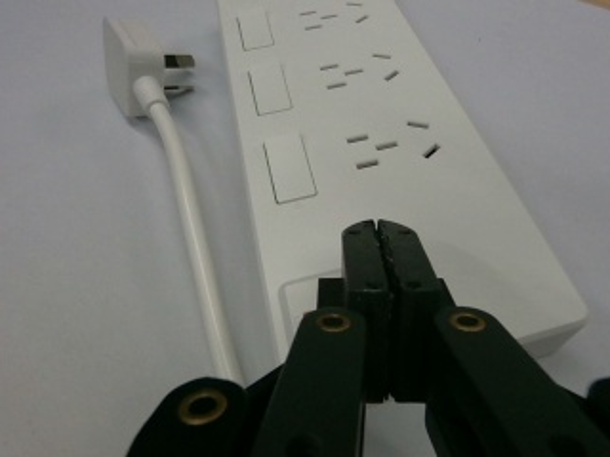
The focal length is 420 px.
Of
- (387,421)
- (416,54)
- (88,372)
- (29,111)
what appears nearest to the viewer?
(387,421)

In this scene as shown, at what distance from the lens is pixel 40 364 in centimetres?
14.1

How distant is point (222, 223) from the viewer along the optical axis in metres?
0.165

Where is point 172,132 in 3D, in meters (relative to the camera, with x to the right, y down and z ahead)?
(-0.052, -0.038, 0.167)

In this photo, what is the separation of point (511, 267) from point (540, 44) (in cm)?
15.6

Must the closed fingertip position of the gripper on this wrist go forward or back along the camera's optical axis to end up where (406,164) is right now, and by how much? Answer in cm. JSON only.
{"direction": "forward", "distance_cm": 2.7}

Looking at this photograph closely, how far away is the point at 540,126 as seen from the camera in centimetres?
17.5

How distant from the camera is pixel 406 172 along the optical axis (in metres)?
0.136

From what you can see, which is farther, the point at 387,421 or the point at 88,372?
the point at 88,372

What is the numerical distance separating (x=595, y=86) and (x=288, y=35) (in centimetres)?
14.7

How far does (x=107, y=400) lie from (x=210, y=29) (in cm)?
20.1

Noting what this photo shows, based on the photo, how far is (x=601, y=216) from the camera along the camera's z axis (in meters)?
0.147

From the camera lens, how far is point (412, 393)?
0.254 ft

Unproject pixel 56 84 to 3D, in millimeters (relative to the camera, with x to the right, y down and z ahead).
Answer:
(-130, -75, 228)

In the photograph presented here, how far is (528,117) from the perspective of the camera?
17.9 centimetres

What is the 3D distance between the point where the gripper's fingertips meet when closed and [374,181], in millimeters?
33

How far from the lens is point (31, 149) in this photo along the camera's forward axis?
0.201 m

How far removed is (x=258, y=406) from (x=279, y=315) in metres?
0.043

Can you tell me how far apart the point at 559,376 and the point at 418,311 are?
3.03 inches

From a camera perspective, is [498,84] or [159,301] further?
[498,84]

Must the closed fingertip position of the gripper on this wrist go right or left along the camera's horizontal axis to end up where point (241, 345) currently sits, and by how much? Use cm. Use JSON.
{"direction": "left", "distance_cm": 3.9}

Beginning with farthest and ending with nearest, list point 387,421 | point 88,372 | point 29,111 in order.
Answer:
point 29,111
point 88,372
point 387,421

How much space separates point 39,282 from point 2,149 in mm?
83

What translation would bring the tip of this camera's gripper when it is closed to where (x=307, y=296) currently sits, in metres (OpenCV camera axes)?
(-0.018, 0.012, 0.002)

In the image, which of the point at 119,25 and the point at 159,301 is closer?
the point at 159,301

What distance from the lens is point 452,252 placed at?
0.118 metres

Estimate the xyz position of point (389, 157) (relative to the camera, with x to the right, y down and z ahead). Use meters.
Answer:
(0.029, -0.025, 0.140)
